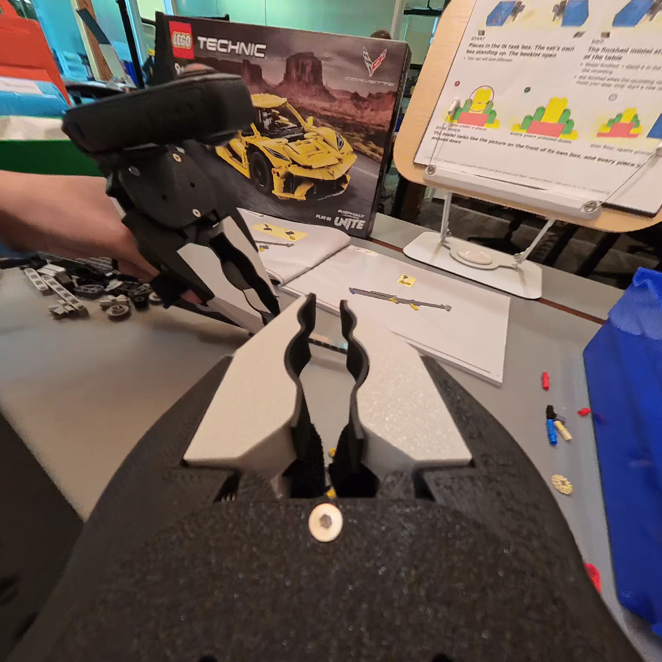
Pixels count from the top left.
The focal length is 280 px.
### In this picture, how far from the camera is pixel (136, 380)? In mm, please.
Approx. 225 millimeters

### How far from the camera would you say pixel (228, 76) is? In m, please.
Approx. 0.144 meters

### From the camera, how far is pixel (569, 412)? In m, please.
Approx. 0.257 meters

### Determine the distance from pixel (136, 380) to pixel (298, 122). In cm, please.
Approx. 45.0 centimeters

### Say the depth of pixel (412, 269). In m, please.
Approx. 0.441 meters

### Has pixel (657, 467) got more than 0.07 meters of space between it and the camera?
Yes

